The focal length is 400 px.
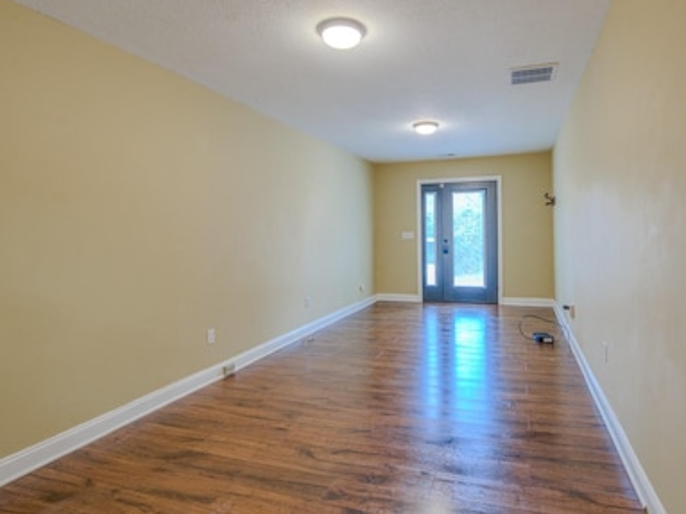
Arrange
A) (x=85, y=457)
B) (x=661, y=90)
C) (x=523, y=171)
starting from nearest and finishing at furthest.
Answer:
(x=661, y=90) < (x=85, y=457) < (x=523, y=171)

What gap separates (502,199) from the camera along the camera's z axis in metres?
6.19

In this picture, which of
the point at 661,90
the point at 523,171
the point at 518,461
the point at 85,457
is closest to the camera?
the point at 661,90

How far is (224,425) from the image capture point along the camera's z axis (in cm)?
275

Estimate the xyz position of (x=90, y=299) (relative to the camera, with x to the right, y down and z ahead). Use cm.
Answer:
(-150, 25, 268)

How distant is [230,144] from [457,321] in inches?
141

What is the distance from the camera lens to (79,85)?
8.48 feet

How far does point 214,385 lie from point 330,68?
8.75 feet

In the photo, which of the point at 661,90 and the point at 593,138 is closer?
the point at 661,90

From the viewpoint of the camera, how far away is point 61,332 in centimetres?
254

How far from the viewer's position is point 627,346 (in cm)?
189

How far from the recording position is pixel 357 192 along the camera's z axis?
6376 millimetres

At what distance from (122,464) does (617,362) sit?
2.76 m

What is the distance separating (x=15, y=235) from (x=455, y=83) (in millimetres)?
3073

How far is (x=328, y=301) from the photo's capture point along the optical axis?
5.56m

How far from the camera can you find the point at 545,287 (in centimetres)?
609

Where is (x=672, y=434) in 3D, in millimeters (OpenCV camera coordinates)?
(1208, 643, 1354)

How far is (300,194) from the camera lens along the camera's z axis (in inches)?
189

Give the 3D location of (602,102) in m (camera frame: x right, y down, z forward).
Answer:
(1.64, -0.97, 2.27)

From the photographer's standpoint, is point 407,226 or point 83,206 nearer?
point 83,206

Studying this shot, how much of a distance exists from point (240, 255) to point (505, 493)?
288cm

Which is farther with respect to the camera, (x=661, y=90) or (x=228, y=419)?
(x=228, y=419)

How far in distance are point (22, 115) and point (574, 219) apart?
416cm
